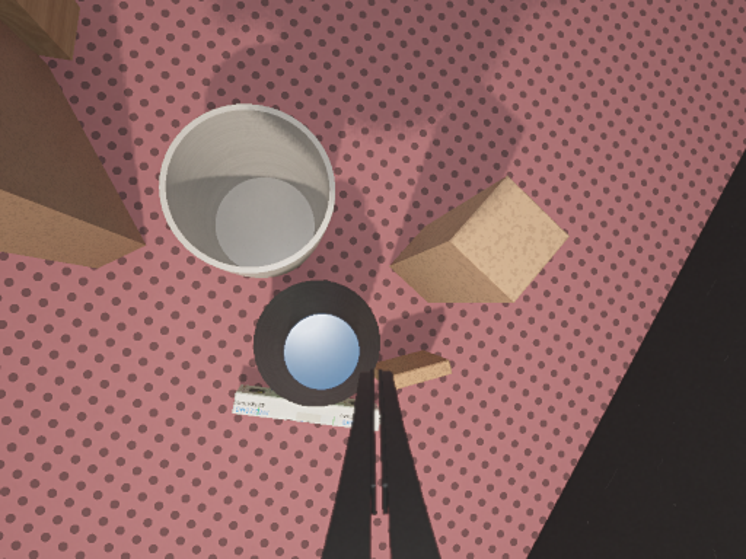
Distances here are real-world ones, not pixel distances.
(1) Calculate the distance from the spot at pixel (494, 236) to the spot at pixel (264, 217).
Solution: 17.3 centimeters
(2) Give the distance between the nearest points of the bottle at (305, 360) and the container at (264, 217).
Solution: 0.9 centimeters
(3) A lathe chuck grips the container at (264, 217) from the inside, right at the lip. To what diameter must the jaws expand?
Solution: 7.3 centimeters
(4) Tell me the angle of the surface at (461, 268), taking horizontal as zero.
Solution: 90 degrees
